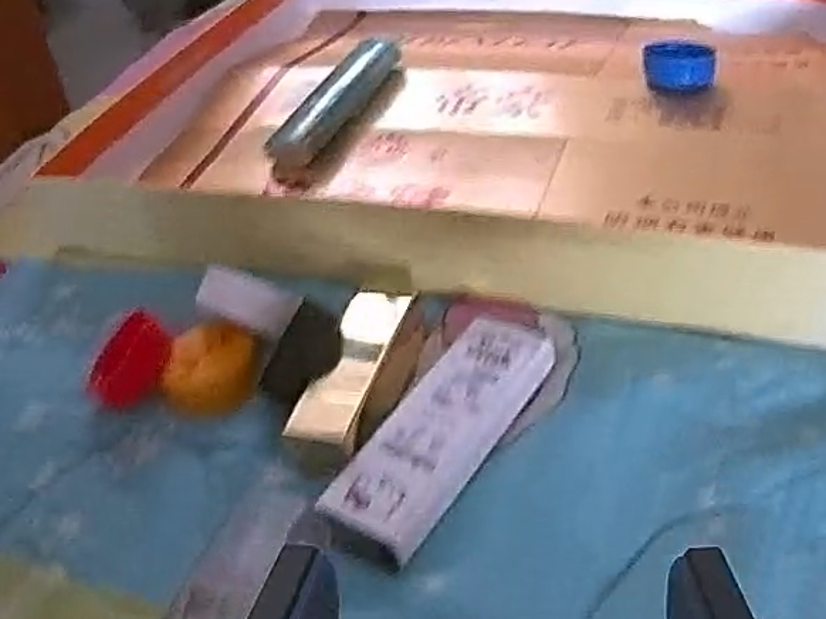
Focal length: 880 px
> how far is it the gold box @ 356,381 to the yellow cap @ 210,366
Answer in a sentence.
It's about 1.9 inches.
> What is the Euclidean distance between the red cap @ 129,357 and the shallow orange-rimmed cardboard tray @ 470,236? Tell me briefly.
Estimated: 4.2 inches.
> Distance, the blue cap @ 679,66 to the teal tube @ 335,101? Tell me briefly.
About 5.5 inches apart.
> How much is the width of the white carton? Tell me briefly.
1.1 inches wide.
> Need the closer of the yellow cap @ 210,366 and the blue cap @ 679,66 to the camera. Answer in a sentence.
That would be the yellow cap.
